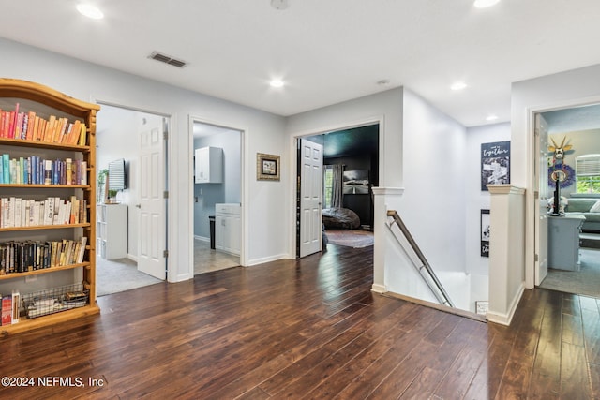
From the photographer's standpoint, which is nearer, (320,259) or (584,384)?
(584,384)

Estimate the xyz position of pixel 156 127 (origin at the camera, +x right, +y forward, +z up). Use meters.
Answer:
(-1.93, 3.87, 0.97)

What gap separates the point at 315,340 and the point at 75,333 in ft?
6.26

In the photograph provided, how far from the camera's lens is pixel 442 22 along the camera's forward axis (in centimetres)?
230

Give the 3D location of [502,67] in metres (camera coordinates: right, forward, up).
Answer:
(2.20, 3.13, 1.44)

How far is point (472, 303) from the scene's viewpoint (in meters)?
5.83

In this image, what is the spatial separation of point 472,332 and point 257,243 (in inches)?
124

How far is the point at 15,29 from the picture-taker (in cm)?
240

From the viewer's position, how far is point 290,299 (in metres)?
3.09

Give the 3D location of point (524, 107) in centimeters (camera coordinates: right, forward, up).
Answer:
(270, 347, 112)

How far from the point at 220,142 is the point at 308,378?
5.54m

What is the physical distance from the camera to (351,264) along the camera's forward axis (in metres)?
4.64

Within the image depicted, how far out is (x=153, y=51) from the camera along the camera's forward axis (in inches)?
109

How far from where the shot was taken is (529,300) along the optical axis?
306 cm

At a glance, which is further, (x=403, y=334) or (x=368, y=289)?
(x=368, y=289)

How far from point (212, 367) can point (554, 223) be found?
4877mm

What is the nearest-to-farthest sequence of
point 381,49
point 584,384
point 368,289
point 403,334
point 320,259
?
1. point 584,384
2. point 403,334
3. point 381,49
4. point 368,289
5. point 320,259

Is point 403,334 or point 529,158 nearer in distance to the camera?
point 403,334

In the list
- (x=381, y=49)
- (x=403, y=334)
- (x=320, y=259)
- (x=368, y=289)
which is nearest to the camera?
(x=403, y=334)

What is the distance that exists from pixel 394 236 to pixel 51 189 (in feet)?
12.1

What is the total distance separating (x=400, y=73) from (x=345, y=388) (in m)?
3.12

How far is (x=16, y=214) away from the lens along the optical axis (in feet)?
7.91

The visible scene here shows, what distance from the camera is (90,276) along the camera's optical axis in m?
2.75
